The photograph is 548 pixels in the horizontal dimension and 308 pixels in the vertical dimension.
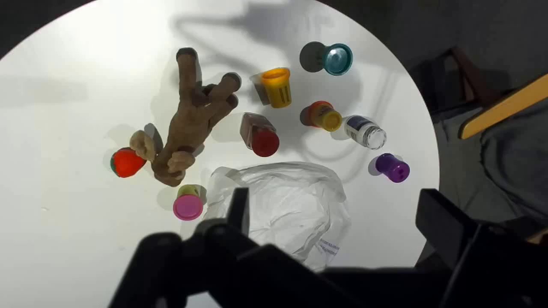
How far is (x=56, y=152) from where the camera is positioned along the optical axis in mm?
514

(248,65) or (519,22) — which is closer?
(248,65)

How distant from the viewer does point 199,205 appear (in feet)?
1.809

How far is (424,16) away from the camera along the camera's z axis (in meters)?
1.379

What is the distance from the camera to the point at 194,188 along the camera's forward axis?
0.587 metres

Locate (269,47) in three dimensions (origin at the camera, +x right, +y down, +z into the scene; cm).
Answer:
(-1.0, -18.4, 52.9)

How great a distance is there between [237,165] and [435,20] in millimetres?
1278

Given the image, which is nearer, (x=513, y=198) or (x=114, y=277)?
(x=114, y=277)

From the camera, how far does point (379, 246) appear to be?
2.547ft

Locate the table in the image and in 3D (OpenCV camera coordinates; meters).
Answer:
(81, 239), at (-0.359, 0.155, 0.583)

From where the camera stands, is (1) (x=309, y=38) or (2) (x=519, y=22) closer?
(1) (x=309, y=38)

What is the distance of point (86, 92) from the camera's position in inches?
19.29

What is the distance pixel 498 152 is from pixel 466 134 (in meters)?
0.390

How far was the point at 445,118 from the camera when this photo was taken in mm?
1127

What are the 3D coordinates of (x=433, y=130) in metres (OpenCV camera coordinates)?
(0.339, -0.056, 0.675)

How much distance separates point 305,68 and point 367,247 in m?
0.464

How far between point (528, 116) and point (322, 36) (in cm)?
98.7

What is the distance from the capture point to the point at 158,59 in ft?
1.626
